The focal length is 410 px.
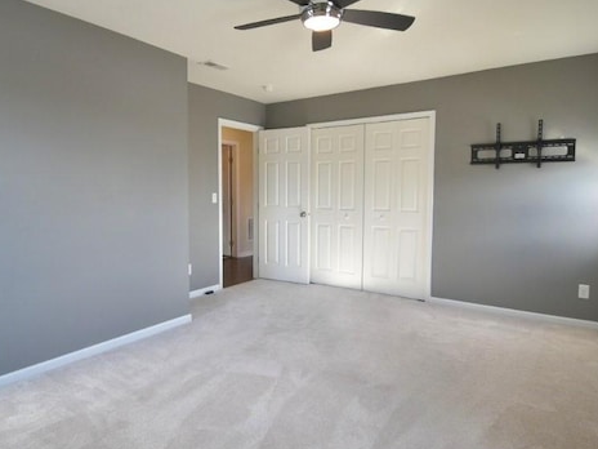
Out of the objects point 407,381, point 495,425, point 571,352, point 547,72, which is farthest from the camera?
point 547,72

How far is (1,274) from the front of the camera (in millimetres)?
2490

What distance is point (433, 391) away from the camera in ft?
9.08

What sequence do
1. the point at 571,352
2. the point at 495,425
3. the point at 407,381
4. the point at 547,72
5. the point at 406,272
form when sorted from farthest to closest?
the point at 406,272
the point at 547,72
the point at 571,352
the point at 407,381
the point at 495,425

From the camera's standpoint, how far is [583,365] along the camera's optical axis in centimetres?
329

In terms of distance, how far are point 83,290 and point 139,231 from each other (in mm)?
689

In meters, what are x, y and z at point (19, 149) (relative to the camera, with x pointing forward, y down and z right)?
(2.56, -0.51, -1.90)

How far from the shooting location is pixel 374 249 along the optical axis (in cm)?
523

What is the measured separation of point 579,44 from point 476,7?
1.48 m

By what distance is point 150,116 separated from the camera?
348 centimetres

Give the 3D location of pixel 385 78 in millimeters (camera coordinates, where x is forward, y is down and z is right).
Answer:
(4677, -1657, 962)

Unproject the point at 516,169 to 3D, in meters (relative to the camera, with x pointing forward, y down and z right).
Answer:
(4.35, -0.56, 2.17)

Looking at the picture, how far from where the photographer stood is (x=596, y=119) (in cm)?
402

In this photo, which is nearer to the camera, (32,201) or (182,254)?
(32,201)

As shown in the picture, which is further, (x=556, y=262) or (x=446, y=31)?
(x=556, y=262)

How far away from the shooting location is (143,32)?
124 inches

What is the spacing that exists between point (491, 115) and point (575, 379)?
103 inches

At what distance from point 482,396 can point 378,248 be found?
259 centimetres

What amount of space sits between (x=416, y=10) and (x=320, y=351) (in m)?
2.63

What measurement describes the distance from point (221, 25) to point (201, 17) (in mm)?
186

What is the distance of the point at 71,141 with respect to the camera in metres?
2.87

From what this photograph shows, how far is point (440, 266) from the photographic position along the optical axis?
4820 mm

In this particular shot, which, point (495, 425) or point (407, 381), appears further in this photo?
point (407, 381)
